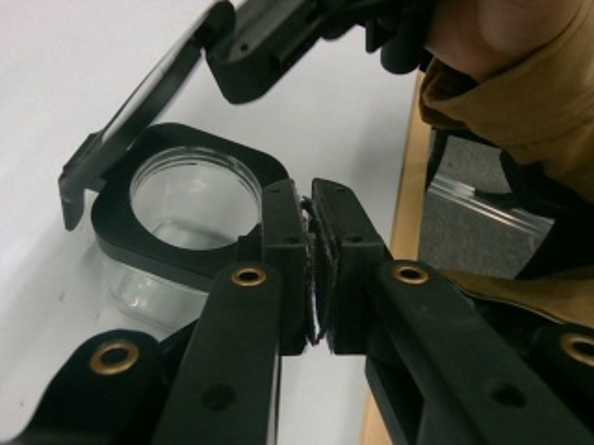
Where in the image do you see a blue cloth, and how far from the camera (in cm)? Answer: This photo doesn't show any blue cloth.
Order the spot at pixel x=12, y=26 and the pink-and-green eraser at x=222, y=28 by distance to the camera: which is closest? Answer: The camera can't see the pink-and-green eraser from here.
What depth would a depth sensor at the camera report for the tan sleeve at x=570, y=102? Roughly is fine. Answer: 22 cm
